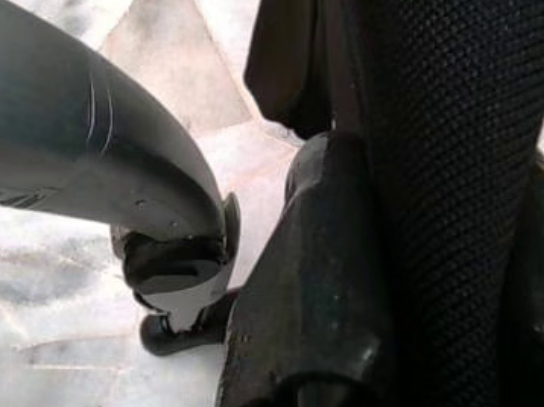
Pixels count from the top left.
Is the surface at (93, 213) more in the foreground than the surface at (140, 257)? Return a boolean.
true

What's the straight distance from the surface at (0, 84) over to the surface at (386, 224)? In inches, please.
about 10.4 inches

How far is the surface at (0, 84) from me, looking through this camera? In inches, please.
about 11.2 inches

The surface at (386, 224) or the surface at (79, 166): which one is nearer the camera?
the surface at (386, 224)

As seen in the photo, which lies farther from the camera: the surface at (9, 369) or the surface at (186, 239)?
the surface at (9, 369)

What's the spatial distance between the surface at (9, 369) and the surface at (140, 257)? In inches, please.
about 18.6 inches

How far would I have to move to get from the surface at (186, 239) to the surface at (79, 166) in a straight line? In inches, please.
about 5.5 inches

